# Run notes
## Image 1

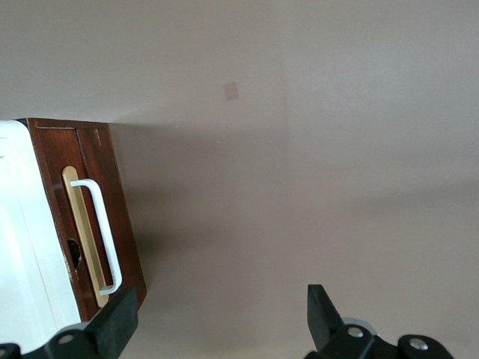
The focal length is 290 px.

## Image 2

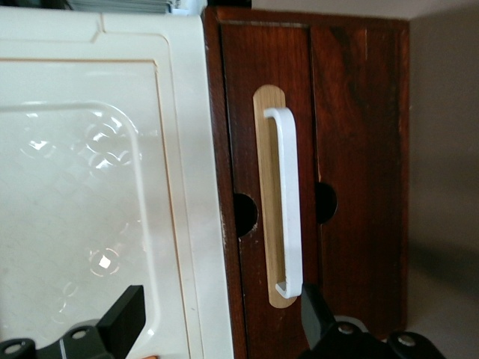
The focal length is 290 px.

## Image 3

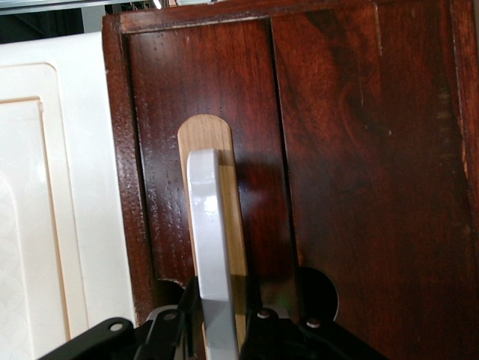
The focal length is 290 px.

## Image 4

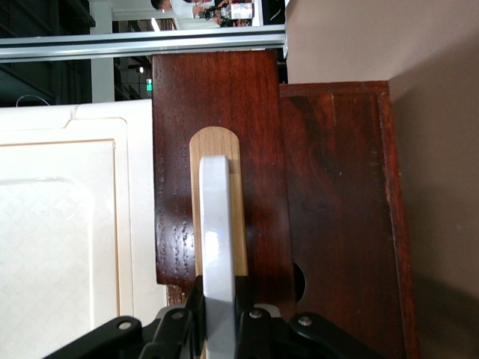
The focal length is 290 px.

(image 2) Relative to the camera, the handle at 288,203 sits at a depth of twenty-four centimetres.
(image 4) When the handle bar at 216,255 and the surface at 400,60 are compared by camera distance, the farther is the surface at 400,60.
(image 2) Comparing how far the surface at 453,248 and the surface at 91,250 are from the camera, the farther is the surface at 453,248.
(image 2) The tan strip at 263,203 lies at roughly twenty-six centimetres from the camera.
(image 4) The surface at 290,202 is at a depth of twenty-five centimetres.
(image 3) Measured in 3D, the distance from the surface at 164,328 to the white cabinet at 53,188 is eleven centimetres.
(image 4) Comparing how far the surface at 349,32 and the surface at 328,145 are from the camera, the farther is the surface at 349,32.
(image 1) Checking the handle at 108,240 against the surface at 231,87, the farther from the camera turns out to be the surface at 231,87.
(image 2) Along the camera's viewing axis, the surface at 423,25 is twenty-seven centimetres out.
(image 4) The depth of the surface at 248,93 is seventeen centimetres.
